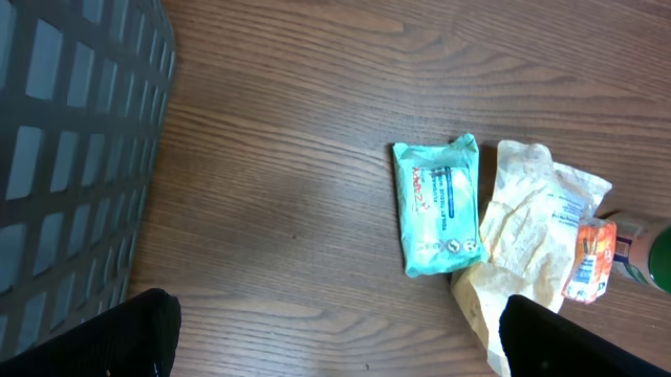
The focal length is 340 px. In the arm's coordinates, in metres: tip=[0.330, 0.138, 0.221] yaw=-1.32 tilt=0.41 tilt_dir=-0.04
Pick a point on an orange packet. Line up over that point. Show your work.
Orange packet: at (598, 230)
Going straight down, the gripper lands at: (307, 209)
Gap right in the image: about 0.262 m
Gap up in the image: about -0.017 m
Image right, in the arm's axes = (cos(yaw), sin(yaw)) = (cos(-1.32), sin(-1.32)) = (0.248, -0.969)
Image up, in the arm's axes = (-sin(yaw), cos(yaw)) = (0.969, 0.248)
Move = gap right * image right + gap up * image up = 0.262 * (0.248, -0.969) + (-0.017) * (0.969, 0.248) = (0.049, -0.258) m
Target = tip + move = (0.330, 0.138) + (0.049, -0.258) = (0.379, -0.120) m
Length of the move = sqrt(0.049^2 + (-0.258)^2) = 0.263 m
Lined up to begin with (within 0.02 m)? 0.263 >= 0.02, so no
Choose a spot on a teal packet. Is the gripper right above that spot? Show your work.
Teal packet: at (436, 169)
Going straight down, the gripper lands at: (307, 209)
Gap right in the image: about 0.114 m
Gap up in the image: about 0.039 m
Image right, in the arm's axes = (cos(yaw), sin(yaw)) = (cos(-1.32), sin(-1.32)) = (0.248, -0.969)
Image up, in the arm's axes = (-sin(yaw), cos(yaw)) = (0.969, 0.248)
Move = gap right * image right + gap up * image up = 0.114 * (0.248, -0.969) + 0.039 * (0.969, 0.248) = (0.066, -0.101) m
Target = tip + move = (0.330, 0.138) + (0.066, -0.101) = (0.396, 0.037) m
Length of the move = sqrt(0.066^2 + (-0.101)^2) = 0.121 m
Lined up (within 0.02 m)? 0.121 >= 0.02, so no
